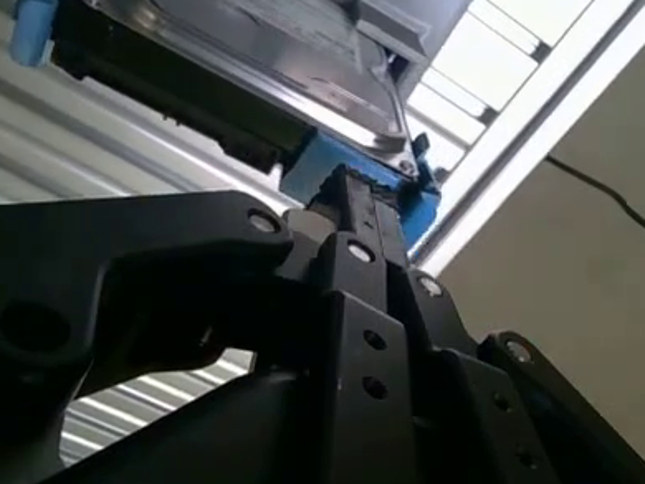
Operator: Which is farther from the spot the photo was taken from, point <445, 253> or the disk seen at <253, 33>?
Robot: Point <445, 253>.
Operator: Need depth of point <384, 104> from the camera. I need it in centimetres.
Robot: 20.8 centimetres.
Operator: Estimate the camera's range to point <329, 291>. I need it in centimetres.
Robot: 10.3 centimetres.
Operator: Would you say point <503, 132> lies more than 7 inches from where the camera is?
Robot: Yep.
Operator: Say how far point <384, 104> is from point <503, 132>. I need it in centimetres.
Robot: 15.6 centimetres.
